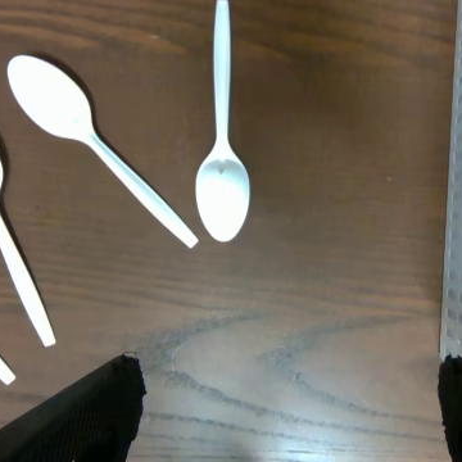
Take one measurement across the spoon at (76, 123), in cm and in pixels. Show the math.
True size ≈ 17.5 cm
Edges: (12, 59), (195, 242)
Apparent size = √((195 − 12)² + (242 − 59)²) = 259 px
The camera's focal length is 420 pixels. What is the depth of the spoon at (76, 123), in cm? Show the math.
Depth = focal length × true size / apparent size = 420 × 17.5 / 259 = 28.4 cm
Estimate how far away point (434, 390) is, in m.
0.304
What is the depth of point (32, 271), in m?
0.288
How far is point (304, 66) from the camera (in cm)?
29.7
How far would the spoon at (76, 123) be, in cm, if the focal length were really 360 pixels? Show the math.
Depth = focal length × true size / apparent size = 360 × 17.5 / 259 = 24.3 cm
